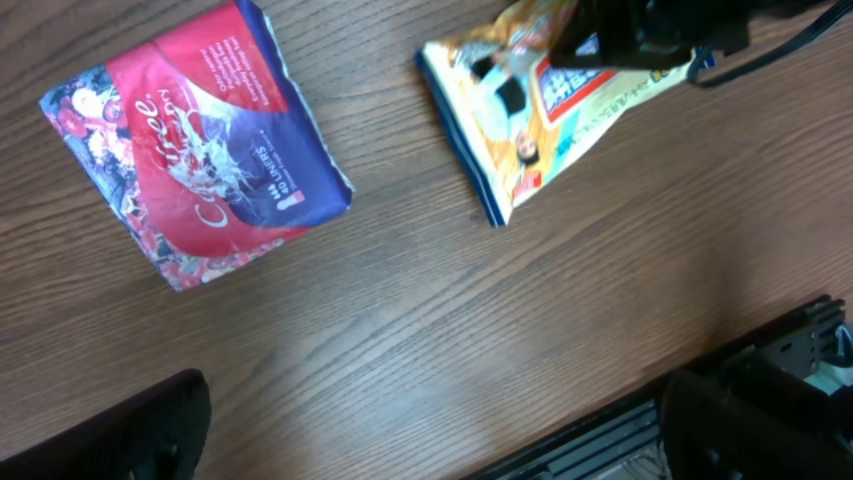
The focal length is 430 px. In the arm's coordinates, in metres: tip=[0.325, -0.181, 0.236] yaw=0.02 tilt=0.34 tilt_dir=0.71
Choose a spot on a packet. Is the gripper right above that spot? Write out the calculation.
Packet: at (184, 126)
Spot straight below the gripper: (340, 209)
Gap right in the image ≈ -0.085 m
Gap up in the image ≈ 0.059 m
Image right, in the arm's axes = (cos(yaw), sin(yaw)) = (cos(0.02), sin(0.02)) = (1.000, 0.020)
Image up, in the arm's axes = (-sin(yaw), cos(yaw)) = (-0.020, 1.000)
Move = gap right × image right + gap up × image up = -0.085 × (1.000, 0.020) + 0.059 × (-0.020, 1.000) = (-0.086, 0.057) m
Target = tip + move = (0.325, -0.181) + (-0.086, 0.057) = (0.239, -0.124) m
Distance to move = √((-0.086)² + 0.057²) = 0.103 m
Lined up (within 0.02 m)? 0.103 ≥ 0.02, so no
